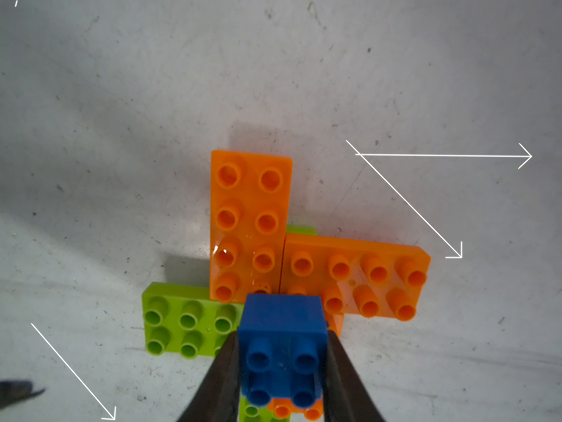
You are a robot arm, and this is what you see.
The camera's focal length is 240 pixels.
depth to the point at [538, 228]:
0.116 metres
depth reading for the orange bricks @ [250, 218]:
0.097 metres
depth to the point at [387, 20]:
0.093 metres
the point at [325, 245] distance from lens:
0.101 metres
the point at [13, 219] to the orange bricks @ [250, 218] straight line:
0.123 metres
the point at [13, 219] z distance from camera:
0.120 metres
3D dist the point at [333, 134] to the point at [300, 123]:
0.015 metres
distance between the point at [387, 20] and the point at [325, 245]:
0.088 metres
